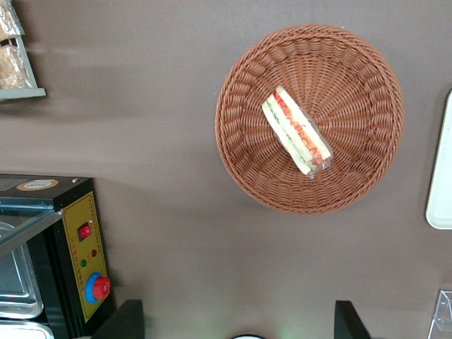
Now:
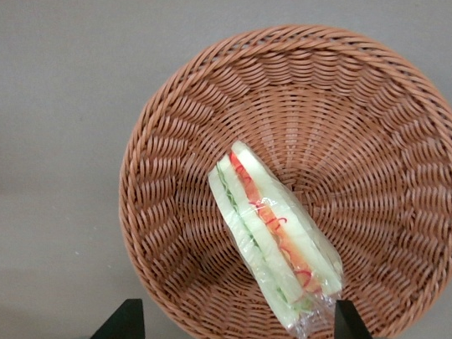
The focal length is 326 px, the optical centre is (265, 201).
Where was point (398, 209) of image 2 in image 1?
[367, 128]
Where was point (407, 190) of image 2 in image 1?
[372, 117]
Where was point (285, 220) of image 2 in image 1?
[304, 126]
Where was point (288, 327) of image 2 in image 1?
[305, 174]
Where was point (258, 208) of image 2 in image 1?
[290, 120]
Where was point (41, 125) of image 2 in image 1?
[163, 75]
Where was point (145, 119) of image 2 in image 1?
[232, 73]
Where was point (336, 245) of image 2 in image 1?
[331, 147]
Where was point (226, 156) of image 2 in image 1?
[272, 95]
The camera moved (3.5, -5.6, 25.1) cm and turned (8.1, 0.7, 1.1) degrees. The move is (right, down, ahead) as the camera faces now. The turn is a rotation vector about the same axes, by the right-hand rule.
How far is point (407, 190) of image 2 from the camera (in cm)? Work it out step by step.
In image 1: (372, 117)
Lens distortion: small
Corrected for the turn = (372, 117) rotated by (-8.1, -0.7, -1.1) degrees = (364, 163)
Shift in x = 364 - 407 = -43 px
Pixels from centre = 364 - 265 = 99 px
Depth = (focal length · move right - pixels from centre · move ahead) / shift = (326 · 3.5 - 99 · 25.1) / (-43) = (1141 - 2484.9) / (-43) = -1343.9 / (-43) = 31.3 cm
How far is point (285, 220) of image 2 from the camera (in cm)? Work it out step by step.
In image 1: (304, 126)
Lens distortion: small
Corrected for the turn = (304, 126) rotated by (-8.1, -0.7, -1.1) degrees = (298, 173)
Shift in y = 173 - 220 = -47 px
Pixels from centre = 173 - 201 = -28 px
Depth = (focal length · move down - pixels from centre · move ahead) / shift = (326 · (-5.6) - (-28) · 25.1) / (-47) = (-1825.6 - (-702.8)) / (-47) = -1122.8 / (-47) = 23.9 cm
